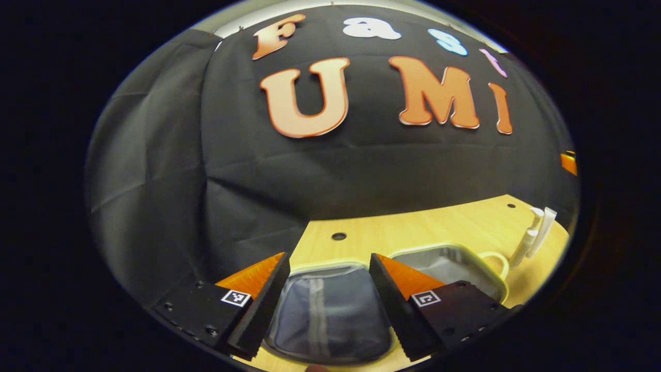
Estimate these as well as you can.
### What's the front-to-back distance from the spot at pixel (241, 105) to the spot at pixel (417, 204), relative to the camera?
around 12.1 centimeters

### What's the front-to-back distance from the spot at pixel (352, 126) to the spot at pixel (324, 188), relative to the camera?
around 10.6 centimeters

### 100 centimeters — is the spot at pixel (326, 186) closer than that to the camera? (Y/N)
Y

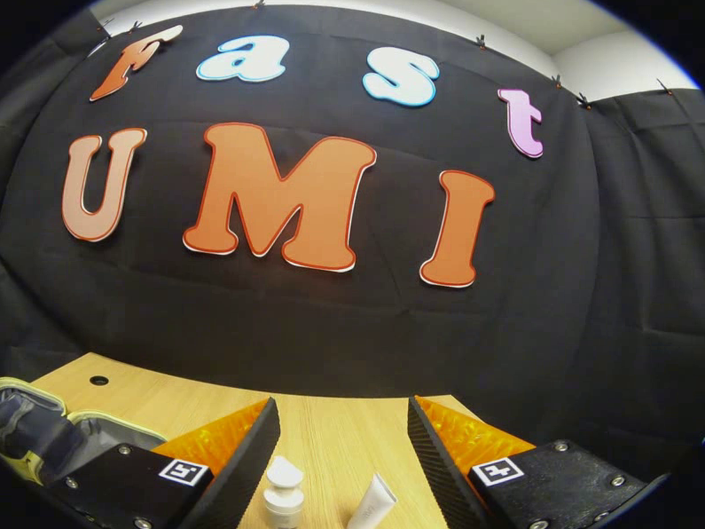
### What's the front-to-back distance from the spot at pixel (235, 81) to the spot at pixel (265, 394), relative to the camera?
around 12.9 centimeters

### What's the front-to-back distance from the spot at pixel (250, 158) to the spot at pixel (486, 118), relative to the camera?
around 10.0 centimeters

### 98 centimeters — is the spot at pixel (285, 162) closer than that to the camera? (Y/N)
Y

